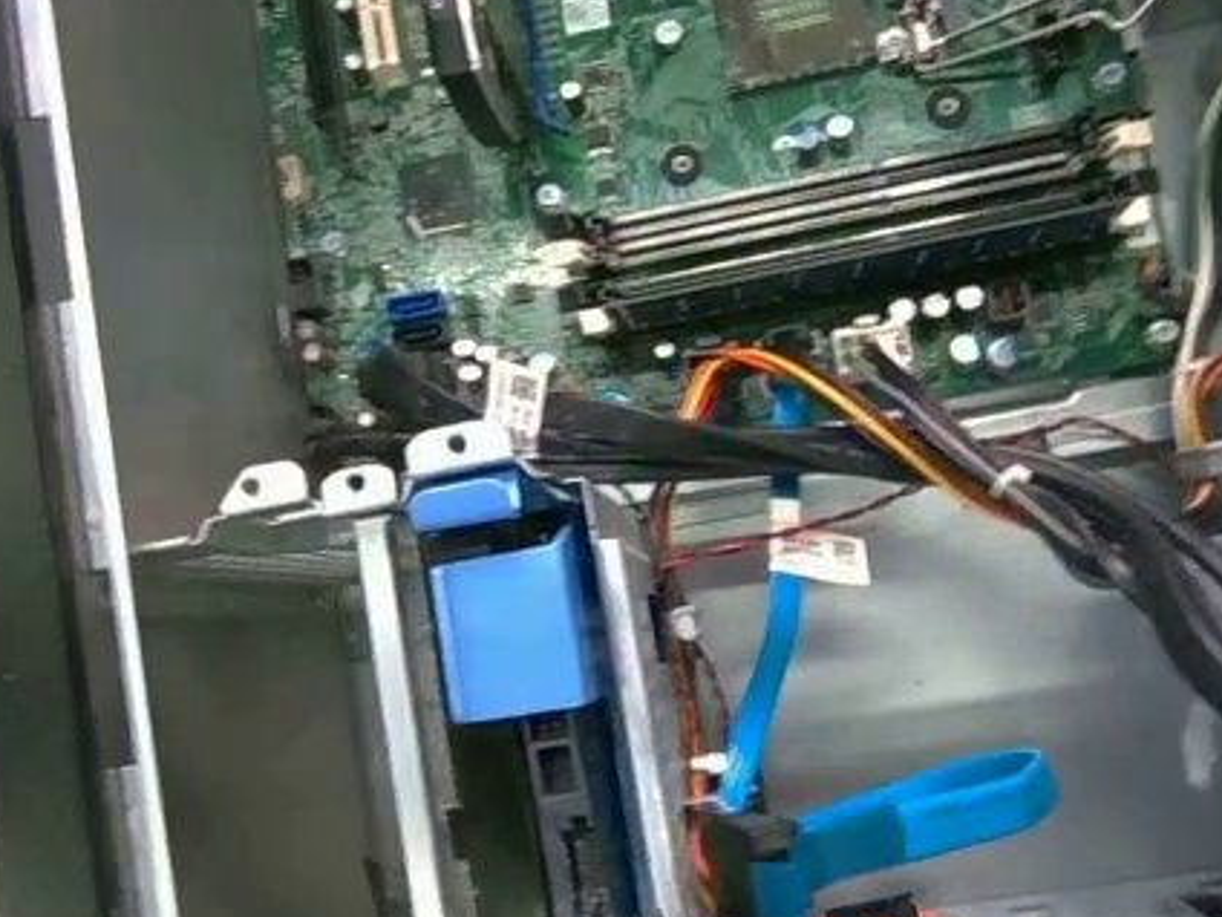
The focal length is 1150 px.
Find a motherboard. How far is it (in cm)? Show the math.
Pixel: (623, 108)
Edges: (273, 136), (1146, 122)
Span in pixels = sqrt((1146 - 273)^2 + (136 - 122)^2) = 873 px
True span ≈ 24.8 cm
Depth = focal length * true span / span in pixels = 1150 * 24.8 / 873 = 32.7 cm
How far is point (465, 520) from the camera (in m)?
0.184
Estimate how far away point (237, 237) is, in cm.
30.2
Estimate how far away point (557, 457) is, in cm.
26.6
